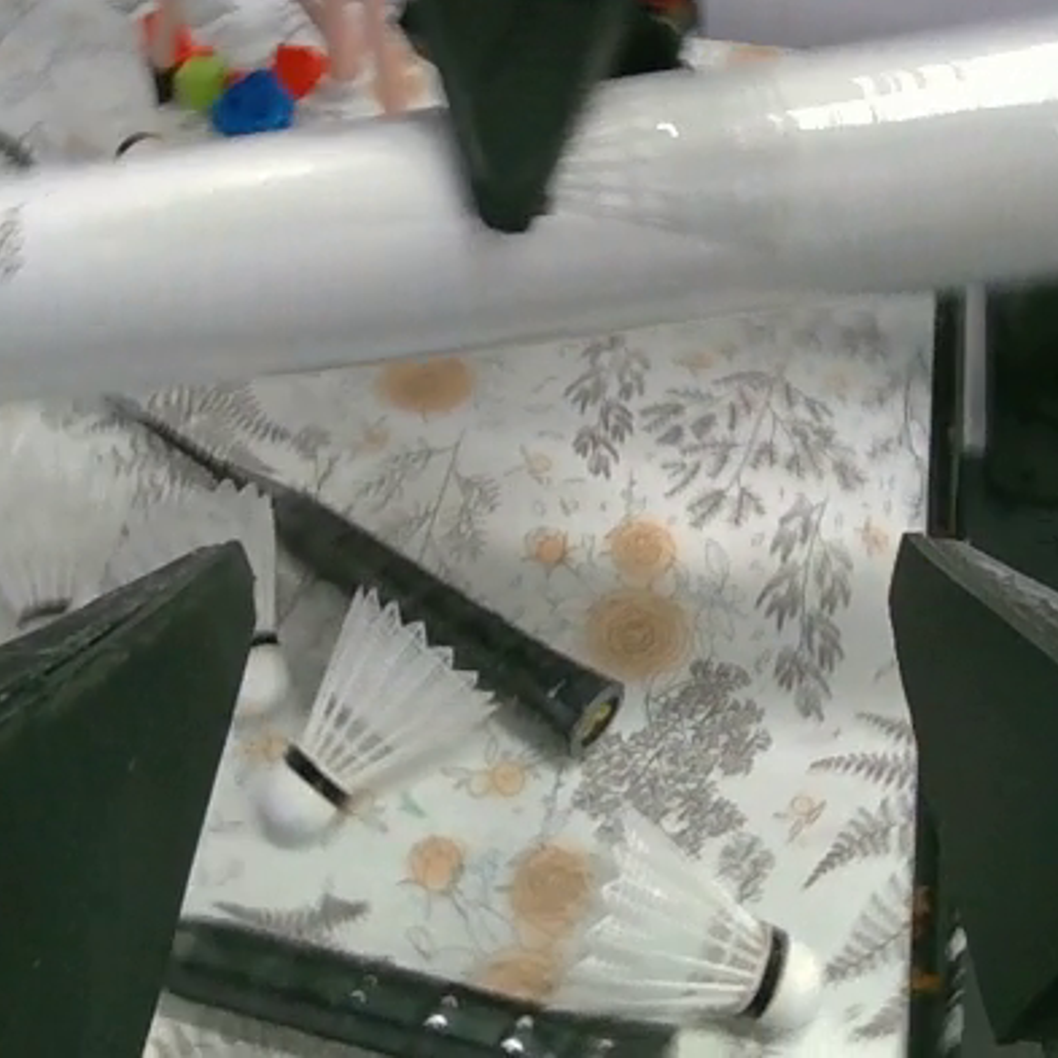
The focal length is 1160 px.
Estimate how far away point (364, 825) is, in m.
0.393
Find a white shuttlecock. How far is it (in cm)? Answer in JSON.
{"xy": [685, 962], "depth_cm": 33.9}
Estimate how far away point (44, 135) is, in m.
0.706
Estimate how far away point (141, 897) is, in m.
0.113
